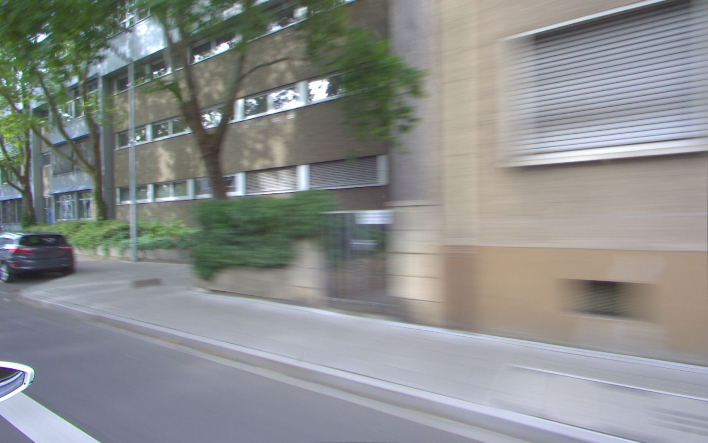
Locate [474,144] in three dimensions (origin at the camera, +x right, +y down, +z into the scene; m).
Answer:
(1.50, -1.01, 4.52)

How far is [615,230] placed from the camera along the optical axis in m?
3.80

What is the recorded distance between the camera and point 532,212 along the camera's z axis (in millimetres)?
4199

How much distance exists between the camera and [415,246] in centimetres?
496

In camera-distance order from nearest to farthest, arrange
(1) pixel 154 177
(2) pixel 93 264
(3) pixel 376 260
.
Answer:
(3) pixel 376 260
(2) pixel 93 264
(1) pixel 154 177

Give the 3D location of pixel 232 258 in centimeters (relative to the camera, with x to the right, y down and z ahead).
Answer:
(-229, 55, 677)

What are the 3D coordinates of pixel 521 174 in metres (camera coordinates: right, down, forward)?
(1.96, -0.60, 4.26)

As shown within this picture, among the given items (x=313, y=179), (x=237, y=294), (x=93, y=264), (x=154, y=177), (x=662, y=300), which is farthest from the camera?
(x=154, y=177)

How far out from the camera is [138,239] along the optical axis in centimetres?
1556

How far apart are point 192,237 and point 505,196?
12749mm

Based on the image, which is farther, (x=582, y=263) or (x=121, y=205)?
(x=121, y=205)

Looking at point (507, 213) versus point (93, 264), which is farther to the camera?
point (93, 264)

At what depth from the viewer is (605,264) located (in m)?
3.84

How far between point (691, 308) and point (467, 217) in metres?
2.29

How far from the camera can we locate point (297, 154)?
17.1m

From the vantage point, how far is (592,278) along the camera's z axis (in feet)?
12.8

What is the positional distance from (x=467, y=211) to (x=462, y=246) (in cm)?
43

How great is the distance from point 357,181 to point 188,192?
12.2 m

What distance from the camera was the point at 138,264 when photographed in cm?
1284

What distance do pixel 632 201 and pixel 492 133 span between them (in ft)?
5.24

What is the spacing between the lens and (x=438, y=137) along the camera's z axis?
15.6 feet

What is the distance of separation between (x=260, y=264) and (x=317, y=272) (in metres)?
1.11

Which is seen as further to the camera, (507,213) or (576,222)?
(507,213)
